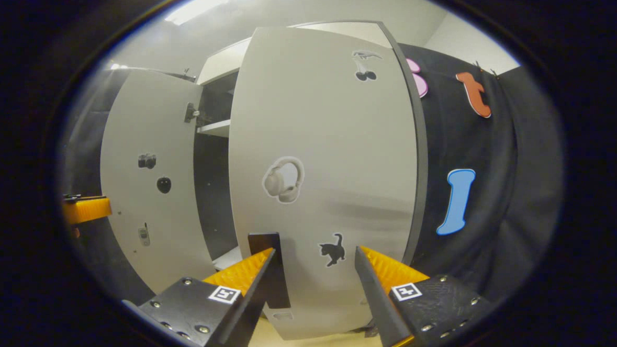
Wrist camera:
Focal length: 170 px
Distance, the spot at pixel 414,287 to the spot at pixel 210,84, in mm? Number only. 560
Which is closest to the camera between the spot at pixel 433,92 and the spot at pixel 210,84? spot at pixel 210,84
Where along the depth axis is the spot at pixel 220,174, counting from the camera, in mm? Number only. 478
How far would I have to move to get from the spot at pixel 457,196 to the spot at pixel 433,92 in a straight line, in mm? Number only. 449
